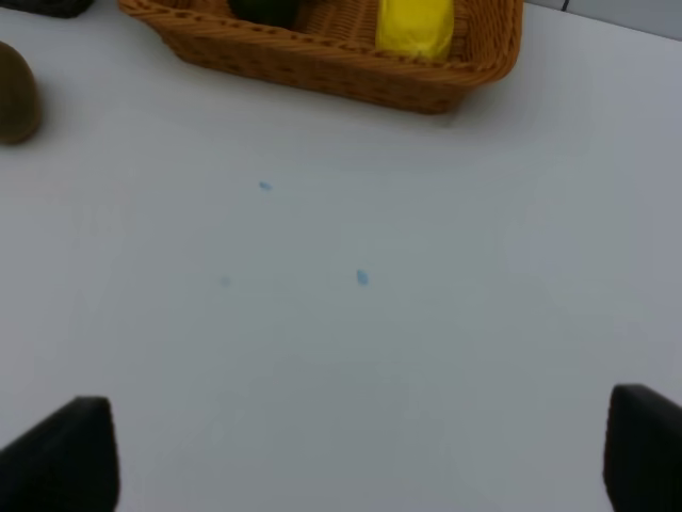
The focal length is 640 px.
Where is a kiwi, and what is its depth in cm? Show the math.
Location: (16, 91)
Endpoints: (21, 56), (21, 143)
Span in the image = 143 - 56 = 87 px
Actual span ≈ 6.1 cm
Distance = focal length · actual span / span in the image = 640 · 6.1 / 87 = 44.9 cm
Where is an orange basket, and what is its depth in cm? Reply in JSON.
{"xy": [320, 64], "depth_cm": 47.4}
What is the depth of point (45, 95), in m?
0.50
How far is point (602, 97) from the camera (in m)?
0.54
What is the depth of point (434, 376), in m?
0.39
